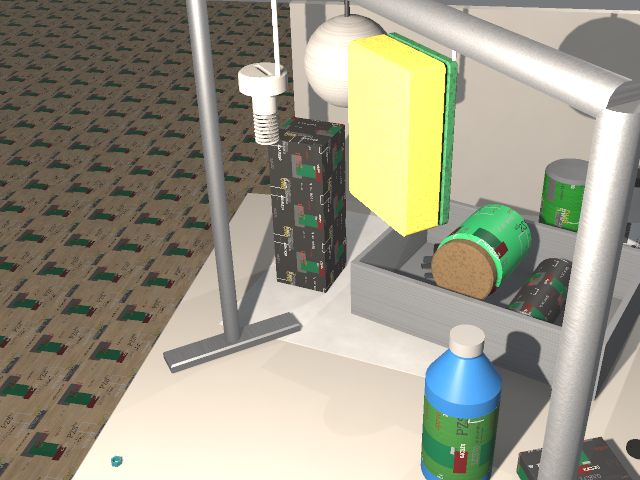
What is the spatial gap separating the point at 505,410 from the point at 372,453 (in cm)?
15.3

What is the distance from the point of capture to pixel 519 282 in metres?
1.031

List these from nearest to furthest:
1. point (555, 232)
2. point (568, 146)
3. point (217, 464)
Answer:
point (217, 464)
point (555, 232)
point (568, 146)

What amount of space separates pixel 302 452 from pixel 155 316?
70.10 inches

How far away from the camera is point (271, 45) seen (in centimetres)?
476.8

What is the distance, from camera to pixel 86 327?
2.470 metres

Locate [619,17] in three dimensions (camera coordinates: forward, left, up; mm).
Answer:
(1353, -505, 375)

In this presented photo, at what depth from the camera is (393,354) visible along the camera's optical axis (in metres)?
0.921

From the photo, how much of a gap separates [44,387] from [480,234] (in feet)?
5.532

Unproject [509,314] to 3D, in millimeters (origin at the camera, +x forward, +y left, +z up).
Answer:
(856, -202, -79)

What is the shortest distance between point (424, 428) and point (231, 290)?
0.274 m

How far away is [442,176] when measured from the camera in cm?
42.2

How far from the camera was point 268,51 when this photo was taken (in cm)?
467.5

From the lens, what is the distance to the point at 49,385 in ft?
7.373

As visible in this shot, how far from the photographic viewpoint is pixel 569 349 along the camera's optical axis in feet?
1.171

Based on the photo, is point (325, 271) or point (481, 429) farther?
point (325, 271)

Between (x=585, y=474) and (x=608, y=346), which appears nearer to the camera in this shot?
(x=585, y=474)
